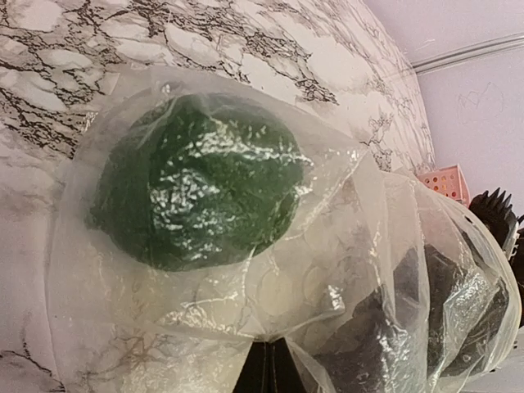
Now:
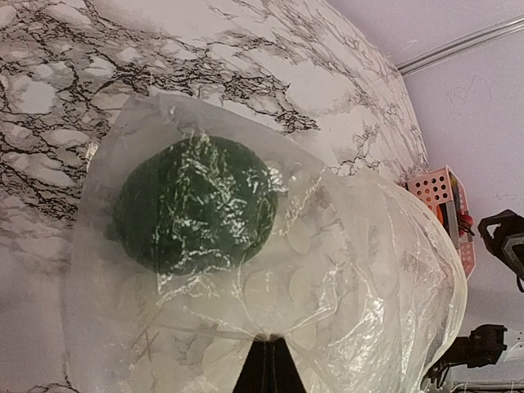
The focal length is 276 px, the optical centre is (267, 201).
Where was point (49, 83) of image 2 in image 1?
[57, 2]
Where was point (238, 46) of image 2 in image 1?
[263, 5]
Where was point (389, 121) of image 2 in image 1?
[402, 114]
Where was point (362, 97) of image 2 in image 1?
[379, 83]
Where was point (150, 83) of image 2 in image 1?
[168, 20]
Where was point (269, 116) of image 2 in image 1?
[290, 79]
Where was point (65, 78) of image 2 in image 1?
[76, 1]
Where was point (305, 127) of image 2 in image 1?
[324, 98]
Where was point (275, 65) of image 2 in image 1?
[298, 32]
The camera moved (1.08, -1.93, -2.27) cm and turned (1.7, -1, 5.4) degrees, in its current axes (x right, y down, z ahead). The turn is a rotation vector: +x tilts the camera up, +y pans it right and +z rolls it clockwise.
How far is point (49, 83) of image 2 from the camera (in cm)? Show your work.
Same point in image 1: (57, 2)
Lens distortion: too large to triangulate
Depth ≈ 11.1 cm
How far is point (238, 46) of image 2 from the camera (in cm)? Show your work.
Same point in image 1: (263, 5)
Lens distortion: too large to triangulate
Depth ≈ 22.5 cm
